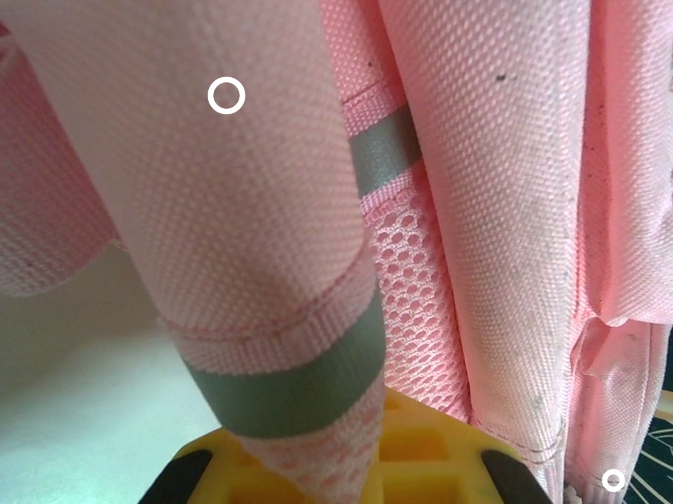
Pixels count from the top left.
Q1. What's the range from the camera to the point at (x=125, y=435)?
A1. about 10.1 centimeters

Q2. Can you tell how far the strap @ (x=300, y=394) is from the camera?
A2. about 5.3 centimeters

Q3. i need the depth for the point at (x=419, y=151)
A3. about 8.2 centimeters

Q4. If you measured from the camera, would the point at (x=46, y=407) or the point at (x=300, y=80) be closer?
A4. the point at (x=300, y=80)

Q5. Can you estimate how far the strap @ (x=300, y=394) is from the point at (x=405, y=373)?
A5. about 5.0 centimeters

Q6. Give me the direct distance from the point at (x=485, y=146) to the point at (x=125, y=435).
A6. about 10.3 centimeters

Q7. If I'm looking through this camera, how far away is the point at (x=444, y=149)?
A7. about 7.4 centimeters

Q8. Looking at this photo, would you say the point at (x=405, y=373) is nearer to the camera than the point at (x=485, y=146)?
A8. no

